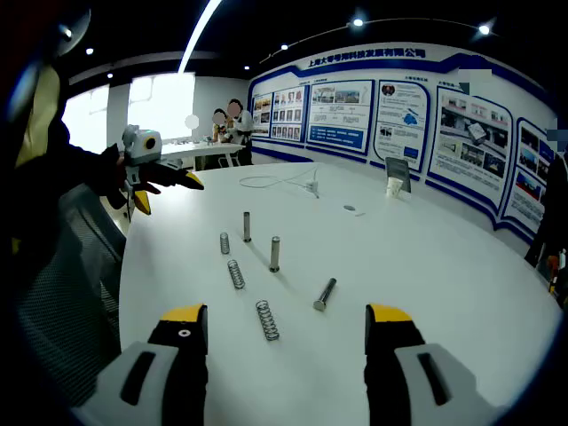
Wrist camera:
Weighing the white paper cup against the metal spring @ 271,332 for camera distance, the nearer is the metal spring.
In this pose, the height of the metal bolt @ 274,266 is 0.056m.
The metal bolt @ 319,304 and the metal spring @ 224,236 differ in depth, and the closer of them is the metal bolt.
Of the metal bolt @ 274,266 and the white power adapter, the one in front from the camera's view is the metal bolt.
